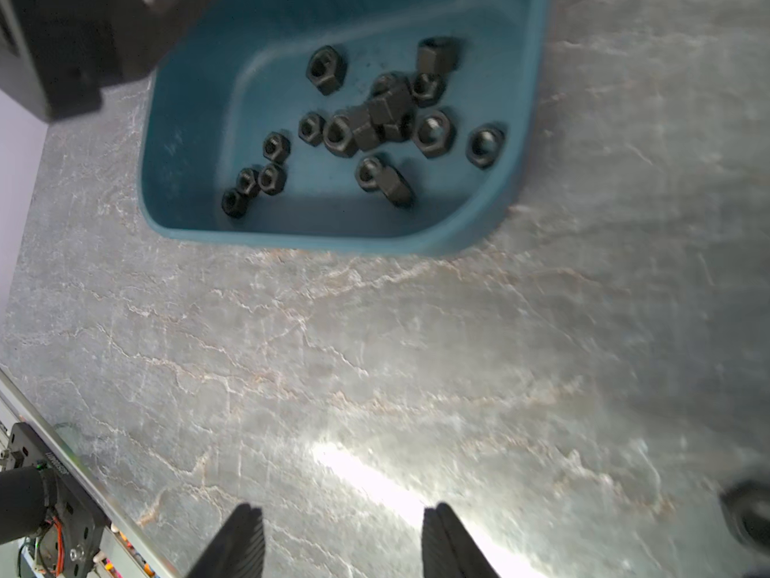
What move do the gripper fingers need, in their own frame, to reach the shallow teal-blue plastic storage box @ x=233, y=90 in mm? Travel 80 millimetres to the left, 95 millimetres up and 267 millimetres forward.
Left or right of the claw is the black nut @ x=768, y=518? Easy: right.
Along the direction of approach, how far does the black nut @ x=768, y=518 lie ahead of the tips in mm? The black nut @ x=768, y=518: 31 millimetres.
